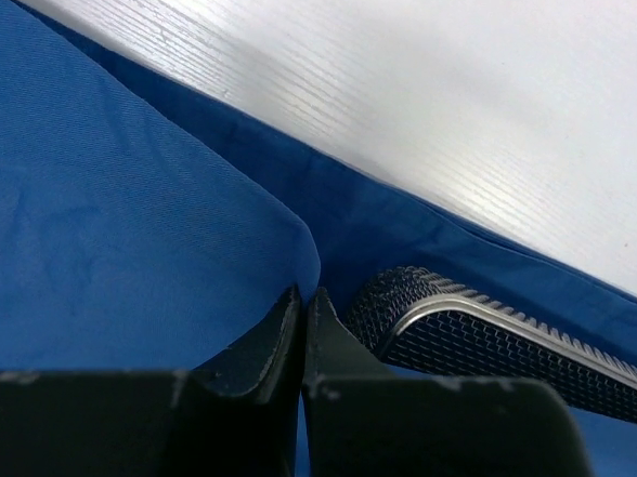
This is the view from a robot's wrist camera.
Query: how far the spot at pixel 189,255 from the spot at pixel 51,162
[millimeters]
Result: Somewhere around 71 millimeters.
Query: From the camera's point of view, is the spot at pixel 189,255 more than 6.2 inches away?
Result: yes
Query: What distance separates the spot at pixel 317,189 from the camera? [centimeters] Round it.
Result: It's about 22 centimeters away.
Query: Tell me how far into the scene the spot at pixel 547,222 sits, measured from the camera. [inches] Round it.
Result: Around 10 inches.
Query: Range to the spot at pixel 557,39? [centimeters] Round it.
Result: Roughly 22 centimeters from the viewpoint.
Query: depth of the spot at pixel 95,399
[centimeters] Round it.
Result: Around 3 centimeters.
